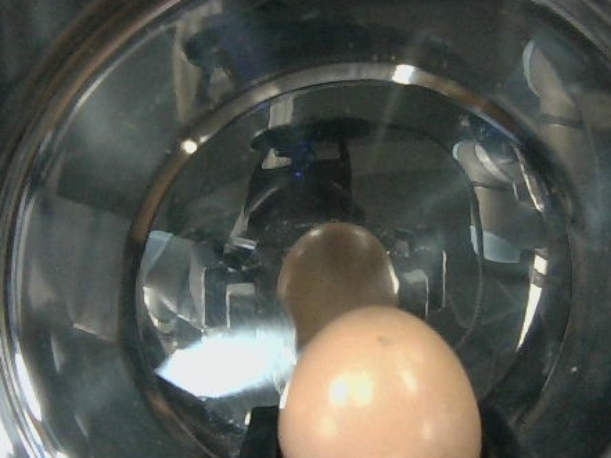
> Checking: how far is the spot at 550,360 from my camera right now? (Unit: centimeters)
Estimated at 21.3 centimeters.
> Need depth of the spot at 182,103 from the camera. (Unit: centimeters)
19.1 centimeters or so.
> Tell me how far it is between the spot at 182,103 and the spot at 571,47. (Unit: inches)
Roughly 4.5 inches.
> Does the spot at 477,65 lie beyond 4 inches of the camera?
yes
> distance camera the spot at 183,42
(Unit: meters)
It's about 0.182 meters away.
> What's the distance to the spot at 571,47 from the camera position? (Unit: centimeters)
Approximately 18.1 centimeters.
